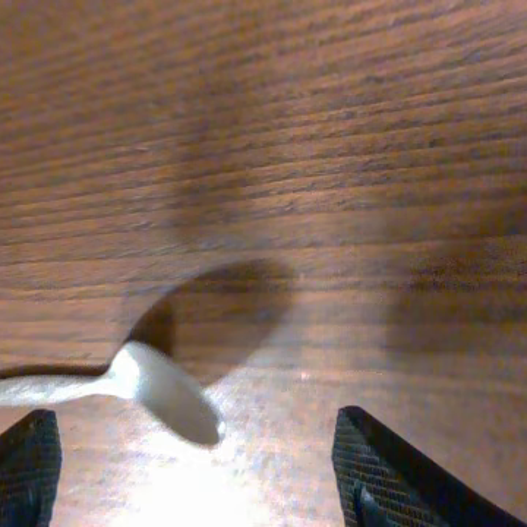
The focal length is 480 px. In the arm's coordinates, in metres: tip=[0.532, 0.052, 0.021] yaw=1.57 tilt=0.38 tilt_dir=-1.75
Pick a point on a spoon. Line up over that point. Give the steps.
Spoon: at (145, 379)
Spot straight below the gripper: (236, 363)
Error right in the picture: about -0.025 m
Error up in the picture: about -0.011 m
Picture right, in the arm's axes = (cos(yaw), sin(yaw)) = (cos(1.57), sin(1.57)) = (0.001, 1.000)
Picture up, in the arm's axes = (-sin(yaw), cos(yaw)) = (-1.000, 0.001)
Move = error right * picture right + error up * picture up = -0.025 * (0.001, 1.000) + (-0.011) * (-1.000, 0.001) = (0.011, -0.025) m
New position = tip + move = (0.532, 0.052) + (0.011, -0.025) = (0.543, 0.027) m
Length of the move = sqrt(0.011^2 + (-0.025)^2) = 0.027 m
Lined up already (within 0.02 m)? 0.027 >= 0.02, so no
